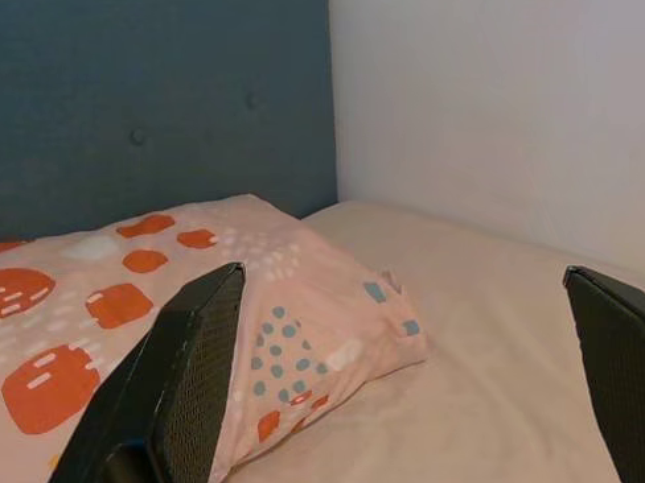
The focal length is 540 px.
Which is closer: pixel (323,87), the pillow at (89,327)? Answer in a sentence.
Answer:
When pixel (323,87) and the pillow at (89,327) are compared by distance to the camera, the closer is the pillow at (89,327).
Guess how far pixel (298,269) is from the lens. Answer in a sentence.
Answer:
The z-distance from the camera to pixel (298,269) is 65.7 centimeters.
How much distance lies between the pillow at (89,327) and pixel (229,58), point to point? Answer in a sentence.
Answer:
The distance of the pillow at (89,327) from pixel (229,58) is about 48.6 centimeters.
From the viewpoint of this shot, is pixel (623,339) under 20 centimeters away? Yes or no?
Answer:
Yes.
